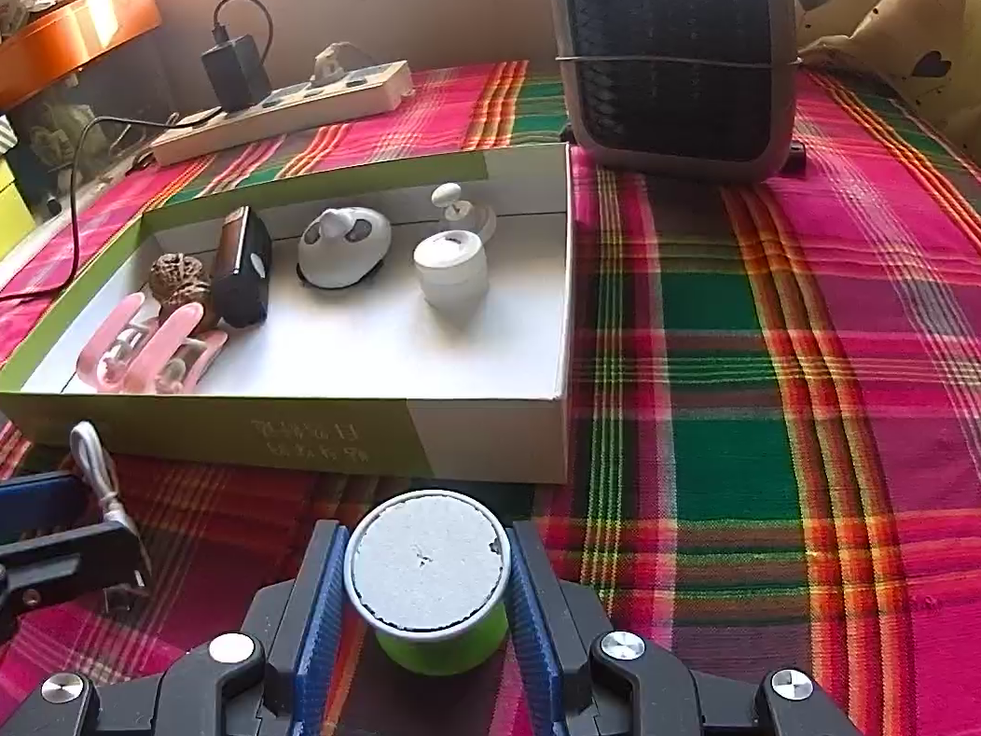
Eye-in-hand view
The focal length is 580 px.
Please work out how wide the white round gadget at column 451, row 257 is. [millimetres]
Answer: approx. 26 mm
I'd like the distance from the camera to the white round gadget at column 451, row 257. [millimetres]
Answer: approx. 207 mm
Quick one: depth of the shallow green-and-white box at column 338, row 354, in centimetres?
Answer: approx. 21.3 cm
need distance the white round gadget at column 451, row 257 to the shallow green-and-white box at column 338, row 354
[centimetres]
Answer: approx. 5.5 cm
